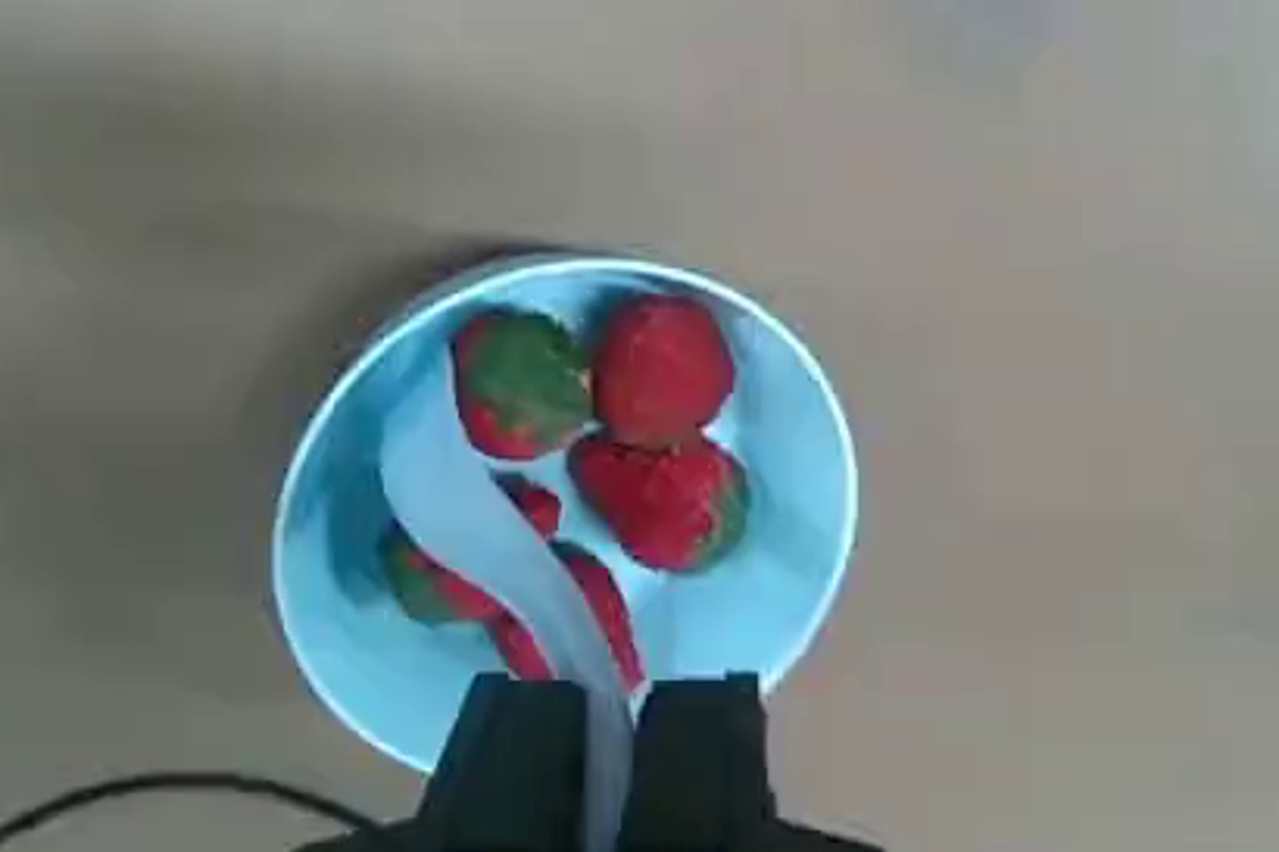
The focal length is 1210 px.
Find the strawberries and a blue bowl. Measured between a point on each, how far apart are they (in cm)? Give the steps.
Strawberries: at (656, 372), depth ≈ 24.9 cm
Blue bowl: at (793, 547), depth ≈ 27.1 cm
Difference across the image ≈ 5.0 cm
Depth difference = 27.1 − 24.9 = 2.2 cm
Straight-line distance = √(difference across the image² + depth difference²) = √(5.0² + 2.2²) = 5.5 cm
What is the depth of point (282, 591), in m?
0.223
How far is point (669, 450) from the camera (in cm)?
26.1
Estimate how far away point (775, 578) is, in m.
0.273
